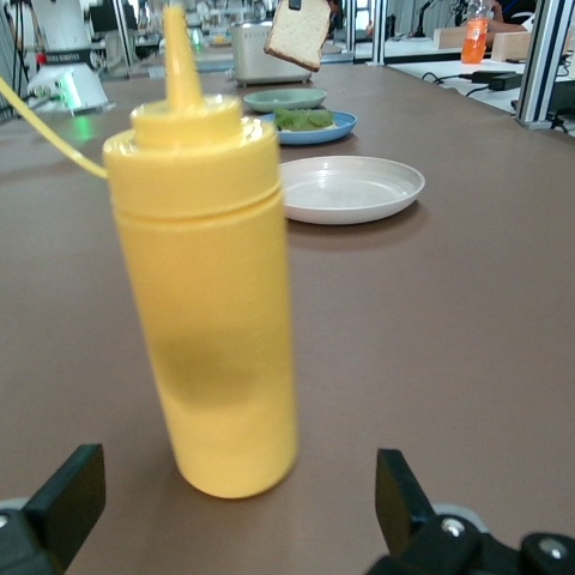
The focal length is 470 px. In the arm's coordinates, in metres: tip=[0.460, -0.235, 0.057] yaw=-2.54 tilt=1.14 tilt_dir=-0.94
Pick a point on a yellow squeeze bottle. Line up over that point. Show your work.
Yellow squeeze bottle: pixel (193, 176)
Going straight down, the gripper lands at: (260, 553)
Gap right in the image ~ -0.006 m
Gap up in the image ~ 0.026 m
Image right, in the arm's axes = (cos(yaw), sin(yaw)) = (cos(-2.54), sin(-2.54)) = (-0.824, -0.566)
Image up, in the arm's axes = (-sin(yaw), cos(yaw)) = (0.566, -0.824)
Move = gap right * image right + gap up * image up = -0.006 * (-0.824, -0.566) + 0.026 * (0.566, -0.824) = (0.020, -0.018) m
Target = tip + move = (0.460, -0.235) + (0.020, -0.018) = (0.480, -0.253) m
Length of the move = sqrt(0.020**2 + (-0.018)**2) = 0.027 m
Lined up before moving (within 0.02 m)? 0.027 >= 0.02, so no
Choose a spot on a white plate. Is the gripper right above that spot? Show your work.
White plate: pixel (332, 191)
Going straight down, the gripper lands at: (260, 553)
Gap right in the image ~ 0.082 m
Gap up in the image ~ 0.431 m
Image right, in the arm's axes = (cos(yaw), sin(yaw)) = (cos(-2.54), sin(-2.54)) = (-0.824, -0.566)
Image up, in the arm's axes = (-sin(yaw), cos(yaw)) = (0.566, -0.824)
Move = gap right * image right + gap up * image up = 0.082 * (-0.824, -0.566) + 0.431 * (0.566, -0.824) = (0.176, -0.402) m
Target = tip + move = (0.460, -0.235) + (0.176, -0.402) = (0.636, -0.637) m
Length of the move = sqrt(0.176**2 + (-0.402)**2) = 0.439 m
Lined up (within 0.02 m)? 0.439 >= 0.02, so no
